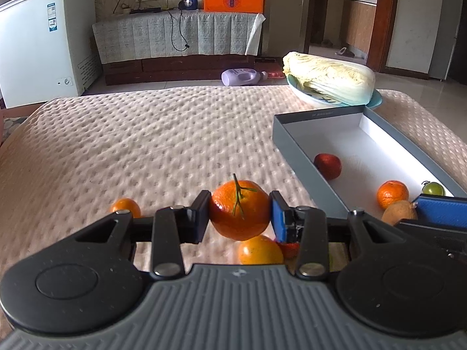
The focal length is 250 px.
Q1. Hauling the cabbage over to the tangerine @ <240, 206>, which side of the cabbage is the trailing side, right or left?
(1) left (2) right
A1. 2

Q2. When pixel columns are numbered from the right, which object has the smaller column index, the tangerine @ <240, 206> or the small tan fruit @ <401, 209>?
(1) the small tan fruit (2) the tangerine
A2. 1

Q3. Sorting detections by x ascending, would the quilted table cover @ <157, 147> come before or after an object sitting exactly at the image centre?
(1) after (2) before
A3. 2

Q4. A list sorted from nearest to farthest from the camera puts the tangerine @ <240, 206> before the cabbage. Is that order wrong or correct?
(1) wrong (2) correct
A4. 2

Q5. After flipping this image so top swaps with bottom, is the small tan fruit @ <401, 209> on the left or right?
(1) left (2) right
A5. 2

Q6. If the cabbage and the small tan fruit @ <401, 209> were lined up directly in front of the lens without changing how far each is from it, which would stay fully visible, the cabbage or the small tan fruit @ <401, 209>?
(1) the cabbage (2) the small tan fruit
A6. 2

